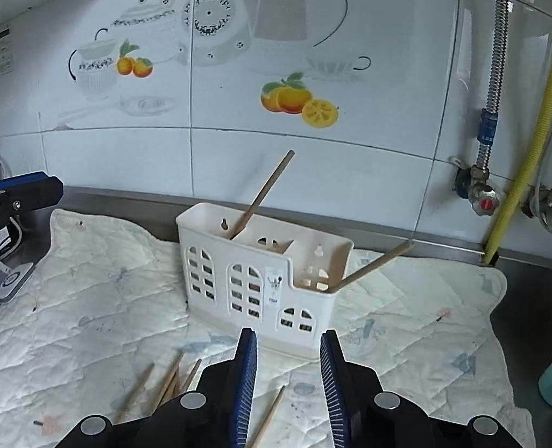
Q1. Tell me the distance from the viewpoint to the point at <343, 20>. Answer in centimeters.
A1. 33.9 centimeters

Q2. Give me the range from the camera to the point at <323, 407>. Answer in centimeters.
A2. 31.3 centimeters

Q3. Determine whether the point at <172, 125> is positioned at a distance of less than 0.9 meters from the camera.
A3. yes

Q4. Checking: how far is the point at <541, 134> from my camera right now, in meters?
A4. 0.301 meters

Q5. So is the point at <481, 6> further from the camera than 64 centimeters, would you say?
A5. no

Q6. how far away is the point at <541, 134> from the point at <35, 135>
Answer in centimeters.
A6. 81.1 centimeters

